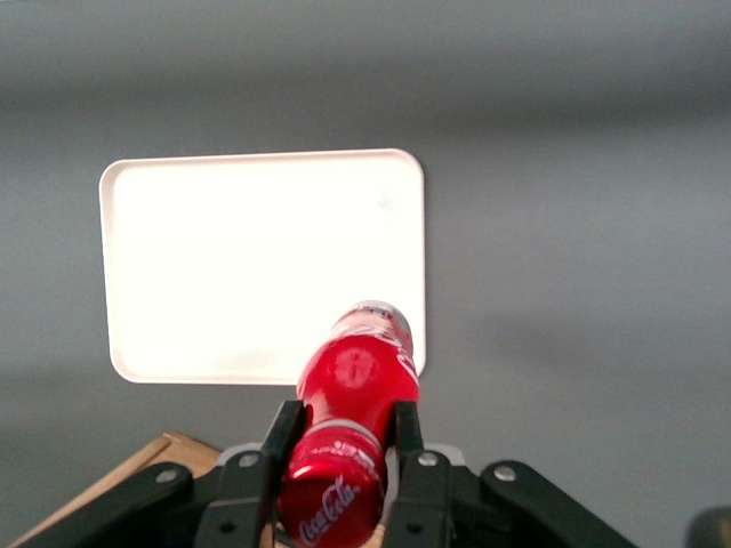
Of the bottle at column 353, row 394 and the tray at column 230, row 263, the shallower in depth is the bottle.
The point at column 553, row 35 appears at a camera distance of 46 cm.
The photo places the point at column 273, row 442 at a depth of 12 cm.
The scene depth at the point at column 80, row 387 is 53 cm.
